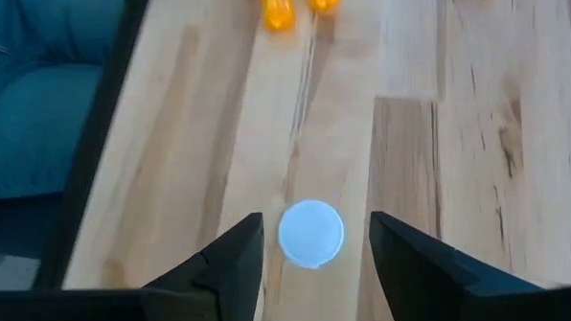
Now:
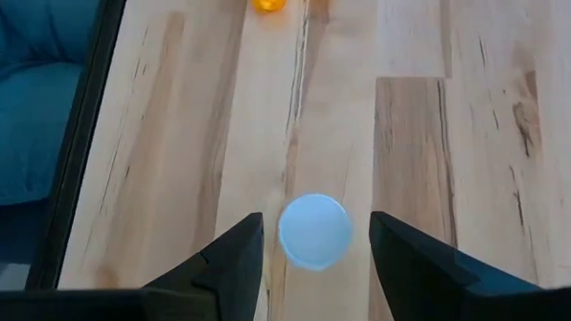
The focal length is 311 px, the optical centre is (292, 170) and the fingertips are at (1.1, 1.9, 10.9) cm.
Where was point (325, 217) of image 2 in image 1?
[322, 222]
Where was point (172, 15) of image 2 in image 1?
[189, 28]
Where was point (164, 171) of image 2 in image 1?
[172, 174]
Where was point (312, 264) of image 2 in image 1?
[308, 264]
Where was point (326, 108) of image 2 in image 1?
[327, 122]
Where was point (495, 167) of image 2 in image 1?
[481, 184]
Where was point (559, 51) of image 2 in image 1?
[543, 82]
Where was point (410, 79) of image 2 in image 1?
[406, 100]
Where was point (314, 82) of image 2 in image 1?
[318, 97]
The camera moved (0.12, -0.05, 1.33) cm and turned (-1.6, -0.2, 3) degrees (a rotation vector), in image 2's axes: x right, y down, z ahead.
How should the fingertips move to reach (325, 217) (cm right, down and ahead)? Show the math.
In image 1: (322, 222)
Lens distortion: small
Corrected for the turn = (322, 222) rotated by (1.6, 0.2, -3) degrees = (325, 211)
Shift in y = 211 − 217 = -6 px, too small to triangulate
Depth by eye ≈ 11.0 cm
Right of the camera = (x − centre x) × depth / focal length = (325 − 292) × 11.0 / 311 = 1.2 cm
Down from the camera = (y − centre y) × depth / focal length = (217 − 170) × 11.0 / 311 = 1.7 cm
Offset = (right, down, depth) − fingertips = (1.2, 1.7, 11.0) − (1.1, 1.9, 10.9) = (0.1, -0.2, 0.1) cm
Between the fingers? yes
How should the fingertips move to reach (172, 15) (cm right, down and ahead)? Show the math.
In image 1: (189, 28)
Lens distortion: small
Corrected for the turn = (189, 28) rotated by (1.6, 0.2, -3) degrees = (181, 23)
Shift in x = 181 − 172 = 9 px, too small to triangulate
Depth by eye ≈ 21.9 cm
Right of the camera = (x − centre x) × depth / focal length = (172 − 292) × 21.9 / 311 = -8.5 cm
Down from the camera = (y − centre y) × depth / focal length = (15 − 170) × 21.9 / 311 = -10.9 cm
Offset = (right, down, depth) − fingertips = (-8.5, -10.9, 21.9) − (1.1, 1.9, 10.9) = (-9.6, -12.8, 11.0) cm
Between the fingers? no
